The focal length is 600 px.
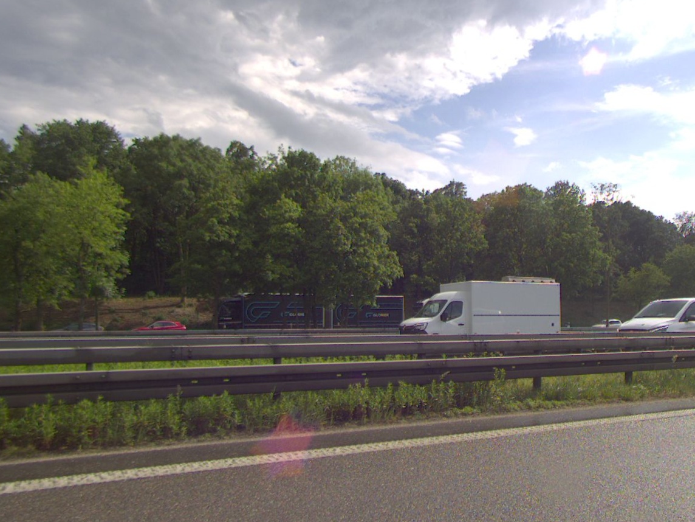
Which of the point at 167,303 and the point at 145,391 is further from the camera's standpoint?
the point at 167,303

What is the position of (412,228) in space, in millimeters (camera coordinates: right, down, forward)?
(7522, -3567, 68346)

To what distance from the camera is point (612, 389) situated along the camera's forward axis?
28.2 ft

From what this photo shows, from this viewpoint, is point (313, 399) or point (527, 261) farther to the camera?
point (527, 261)

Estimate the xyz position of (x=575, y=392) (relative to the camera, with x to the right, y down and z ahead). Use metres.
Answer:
(3.34, 1.85, 8.40)

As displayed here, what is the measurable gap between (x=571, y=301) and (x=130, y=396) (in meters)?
22.2

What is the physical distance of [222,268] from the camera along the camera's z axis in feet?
123

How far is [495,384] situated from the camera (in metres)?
7.98

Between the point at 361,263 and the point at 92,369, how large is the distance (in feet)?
101

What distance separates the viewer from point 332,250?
3691cm

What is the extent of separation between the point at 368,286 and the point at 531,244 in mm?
21159

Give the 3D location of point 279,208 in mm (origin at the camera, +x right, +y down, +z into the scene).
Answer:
(-3999, -3033, 37262)

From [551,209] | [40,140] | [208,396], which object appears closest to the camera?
[208,396]

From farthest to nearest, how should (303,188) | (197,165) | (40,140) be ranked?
1. (40,140)
2. (197,165)
3. (303,188)

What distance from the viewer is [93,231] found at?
1290 inches

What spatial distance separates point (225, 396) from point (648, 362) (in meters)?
6.79

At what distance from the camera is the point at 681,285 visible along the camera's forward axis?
5418 centimetres

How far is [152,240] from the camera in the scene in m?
72.5

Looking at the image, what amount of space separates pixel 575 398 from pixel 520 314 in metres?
16.2

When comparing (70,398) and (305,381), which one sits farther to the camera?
(305,381)

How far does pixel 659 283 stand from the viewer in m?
55.3

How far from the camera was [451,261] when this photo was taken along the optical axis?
4523 cm

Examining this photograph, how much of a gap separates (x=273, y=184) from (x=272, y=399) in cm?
3325
